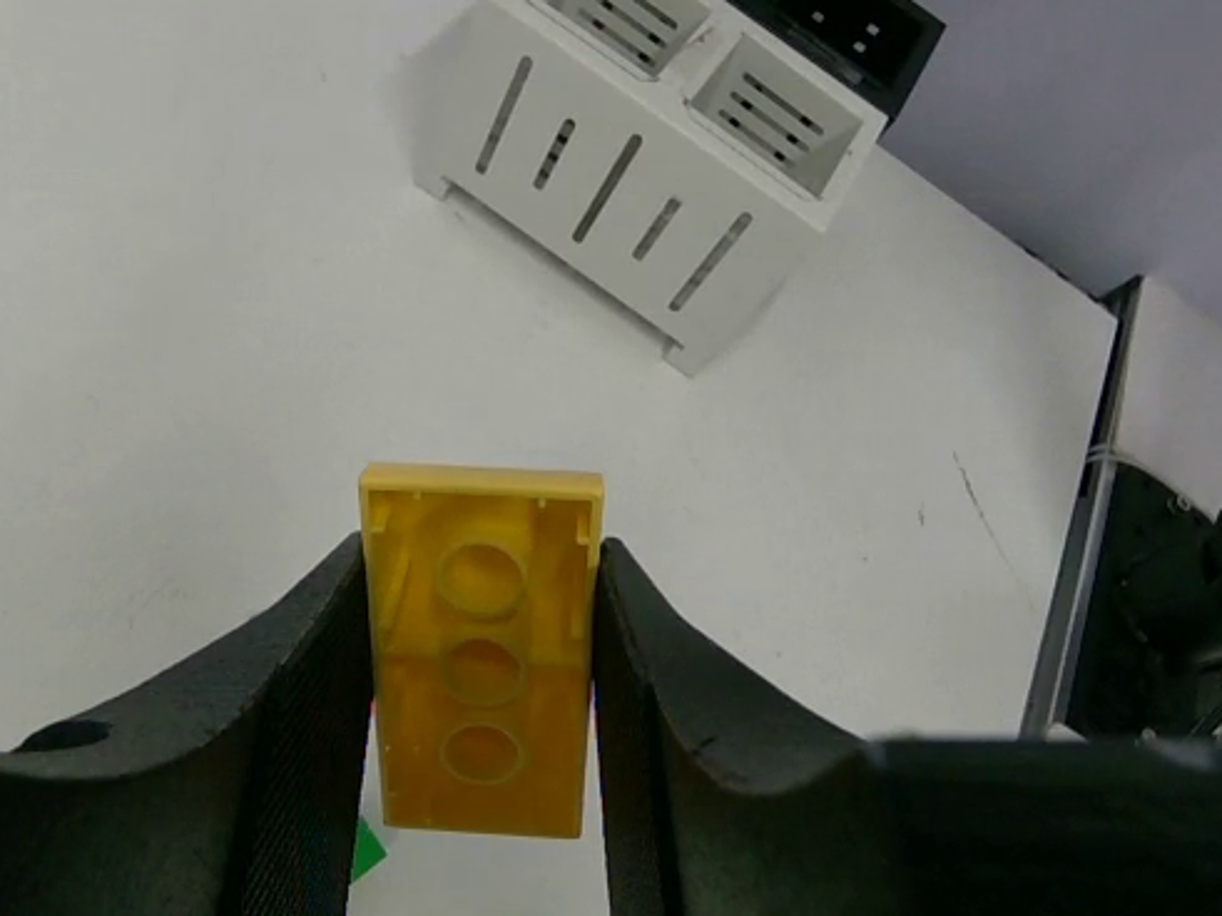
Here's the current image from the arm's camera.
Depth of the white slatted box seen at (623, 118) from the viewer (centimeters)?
44.1 centimeters

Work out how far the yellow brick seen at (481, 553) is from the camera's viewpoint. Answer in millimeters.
131 millimeters

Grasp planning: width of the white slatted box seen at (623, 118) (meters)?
0.187 meters

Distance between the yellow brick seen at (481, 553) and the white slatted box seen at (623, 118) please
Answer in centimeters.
35.3 centimeters

